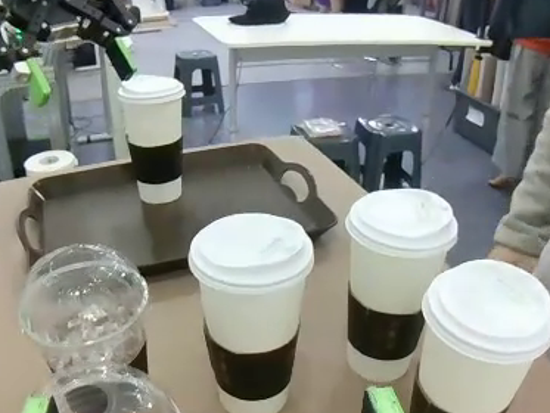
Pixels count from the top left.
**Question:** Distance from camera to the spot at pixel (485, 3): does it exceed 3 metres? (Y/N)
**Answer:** Y

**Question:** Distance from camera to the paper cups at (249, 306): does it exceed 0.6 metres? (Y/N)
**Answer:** N

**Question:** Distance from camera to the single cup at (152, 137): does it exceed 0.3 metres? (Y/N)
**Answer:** Y

